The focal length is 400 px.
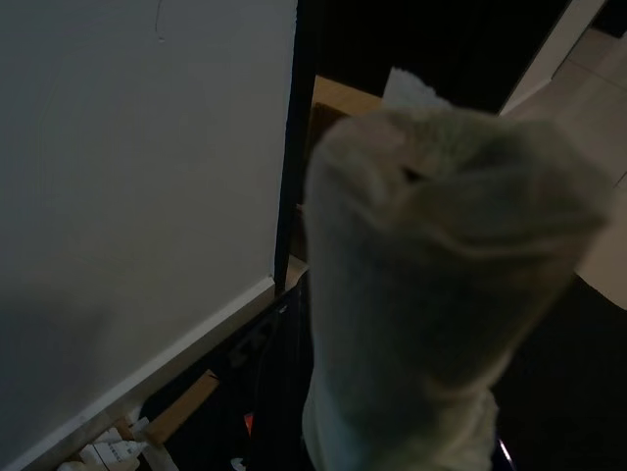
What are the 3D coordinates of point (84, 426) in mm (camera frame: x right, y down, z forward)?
(-312, 262, 529)

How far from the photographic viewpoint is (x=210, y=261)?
19.61 inches

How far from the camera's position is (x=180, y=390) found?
62.2 cm

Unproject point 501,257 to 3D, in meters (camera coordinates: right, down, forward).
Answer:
(0.038, 0.005, 0.082)

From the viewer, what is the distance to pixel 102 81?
0.256 m

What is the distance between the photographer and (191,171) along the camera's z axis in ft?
1.210

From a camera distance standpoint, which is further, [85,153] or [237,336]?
[237,336]

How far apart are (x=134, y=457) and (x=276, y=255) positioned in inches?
13.93

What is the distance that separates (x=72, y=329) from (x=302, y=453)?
0.418m

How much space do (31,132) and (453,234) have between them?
270 millimetres

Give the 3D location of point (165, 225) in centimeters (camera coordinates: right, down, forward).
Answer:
(-14.9, -0.7, 39.1)

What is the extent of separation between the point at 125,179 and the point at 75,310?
0.509ft

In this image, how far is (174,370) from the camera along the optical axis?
0.614 meters

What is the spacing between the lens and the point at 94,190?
308 mm

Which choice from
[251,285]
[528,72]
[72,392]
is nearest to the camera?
[72,392]

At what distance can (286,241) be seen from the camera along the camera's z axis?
1.985 feet

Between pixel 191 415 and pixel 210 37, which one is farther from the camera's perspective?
pixel 191 415

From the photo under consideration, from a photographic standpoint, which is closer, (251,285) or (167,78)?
(167,78)

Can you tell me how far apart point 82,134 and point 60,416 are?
15.99 inches

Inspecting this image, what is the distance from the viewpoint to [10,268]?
0.982 feet

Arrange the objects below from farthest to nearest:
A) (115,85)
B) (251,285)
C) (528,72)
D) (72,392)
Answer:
(528,72)
(251,285)
(72,392)
(115,85)

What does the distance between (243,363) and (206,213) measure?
324mm

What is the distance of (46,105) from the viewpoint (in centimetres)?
24.1
